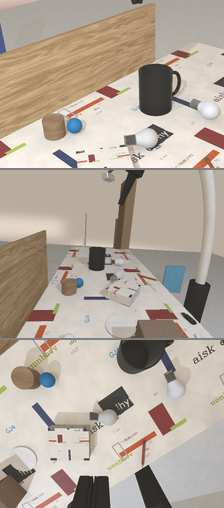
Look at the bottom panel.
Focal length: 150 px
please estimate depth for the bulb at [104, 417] 40.1 cm
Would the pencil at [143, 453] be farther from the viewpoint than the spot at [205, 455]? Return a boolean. false
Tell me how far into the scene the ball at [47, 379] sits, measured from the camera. 37.6 cm
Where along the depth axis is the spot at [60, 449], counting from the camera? 42.5 cm
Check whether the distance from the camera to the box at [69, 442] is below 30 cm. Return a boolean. false
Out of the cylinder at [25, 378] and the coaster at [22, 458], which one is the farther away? the coaster
